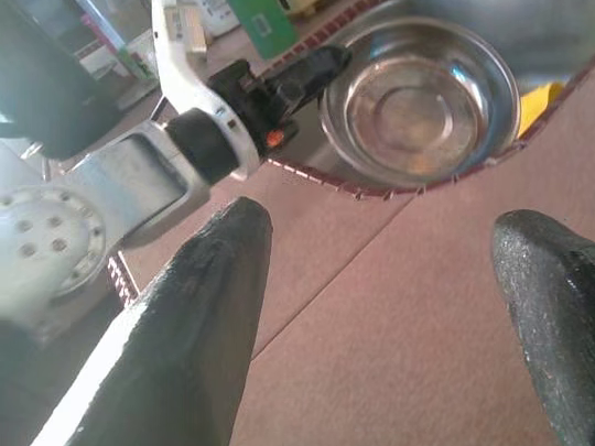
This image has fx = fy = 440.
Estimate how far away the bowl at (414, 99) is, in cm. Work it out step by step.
True size ≈ 13.1 cm
Endpoints: (324, 128), (509, 70)
Apparent size = √((509 - 324)² + (128 - 70)²) = 194 px
Distance from the camera = focal length · true size / apparent size = 440 · 13.1 / 194 = 29.7 cm
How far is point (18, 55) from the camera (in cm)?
66.5
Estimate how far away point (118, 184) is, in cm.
23.1
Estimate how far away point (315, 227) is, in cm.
27.6
